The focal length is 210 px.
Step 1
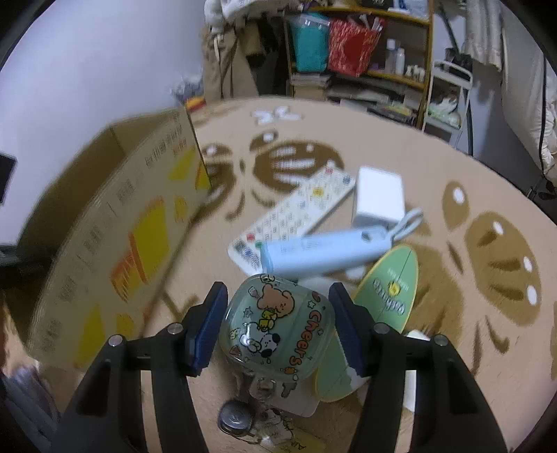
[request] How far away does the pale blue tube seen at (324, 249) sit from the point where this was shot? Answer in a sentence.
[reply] The depth is 0.152 m.
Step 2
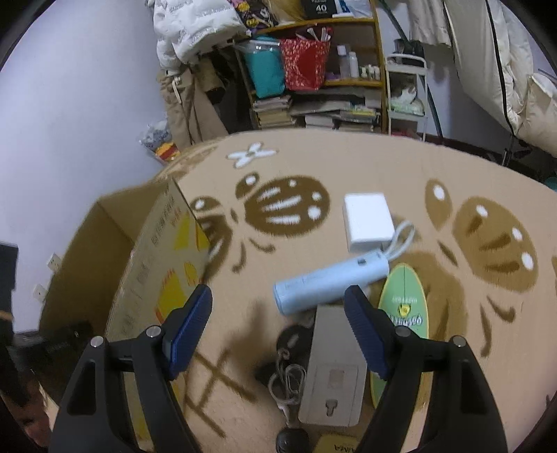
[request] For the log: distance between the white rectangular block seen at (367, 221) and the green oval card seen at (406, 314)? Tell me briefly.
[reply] Somewhere around 0.101 m.
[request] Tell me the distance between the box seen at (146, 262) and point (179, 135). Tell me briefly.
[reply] About 1.103 m, straight-line.
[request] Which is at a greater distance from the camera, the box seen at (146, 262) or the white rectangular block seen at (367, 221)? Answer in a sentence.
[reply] I'd go with the white rectangular block.
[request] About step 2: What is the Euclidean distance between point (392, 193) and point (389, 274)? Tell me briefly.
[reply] Around 0.128 m.
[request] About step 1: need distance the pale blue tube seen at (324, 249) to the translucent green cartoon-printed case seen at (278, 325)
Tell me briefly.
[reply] Estimated: 0.072 m.
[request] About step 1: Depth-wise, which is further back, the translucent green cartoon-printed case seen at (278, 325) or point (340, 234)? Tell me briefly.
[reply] Point (340, 234).
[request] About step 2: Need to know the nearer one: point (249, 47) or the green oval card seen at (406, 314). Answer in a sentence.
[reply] I'd say the green oval card seen at (406, 314).
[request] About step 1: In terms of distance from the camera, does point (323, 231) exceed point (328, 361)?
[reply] yes
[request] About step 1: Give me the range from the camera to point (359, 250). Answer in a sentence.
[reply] I'd estimate 0.159 m.
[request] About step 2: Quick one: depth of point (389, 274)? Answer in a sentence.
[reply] The camera is 0.182 m from point (389, 274).
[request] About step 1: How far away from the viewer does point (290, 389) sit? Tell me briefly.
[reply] Estimated at 0.115 m.
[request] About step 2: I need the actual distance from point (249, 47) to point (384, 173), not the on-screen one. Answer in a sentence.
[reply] My estimate is 0.909 m.
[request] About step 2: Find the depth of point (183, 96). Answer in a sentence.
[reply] I'd estimate 0.851 m.
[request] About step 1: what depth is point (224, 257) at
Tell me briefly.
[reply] Roughly 0.194 m from the viewpoint.
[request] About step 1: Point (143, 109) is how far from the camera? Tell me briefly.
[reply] 0.873 m.
